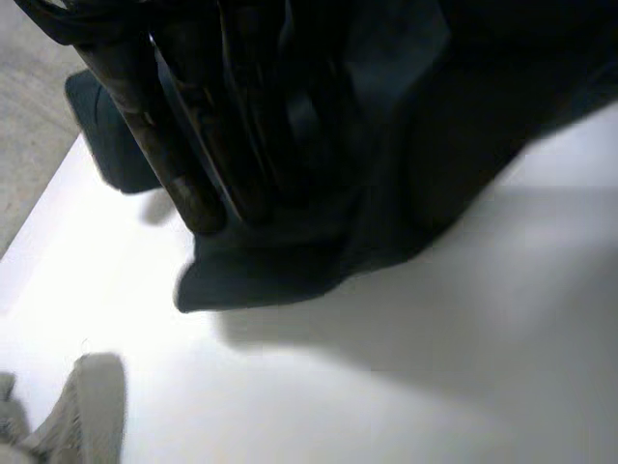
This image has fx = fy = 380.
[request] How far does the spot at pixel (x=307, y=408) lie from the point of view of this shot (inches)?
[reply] 4.8 in
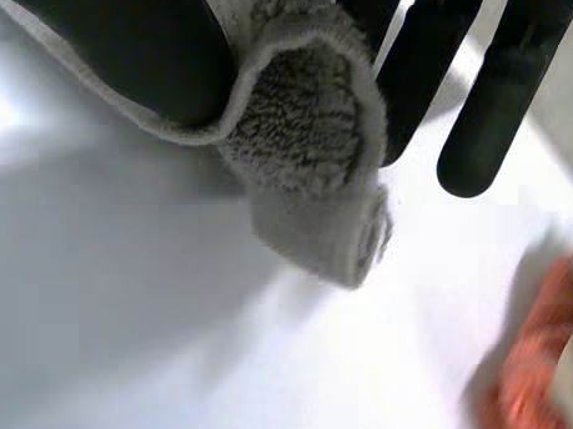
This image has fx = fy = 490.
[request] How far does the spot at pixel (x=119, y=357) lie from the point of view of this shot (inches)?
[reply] 5.4 in
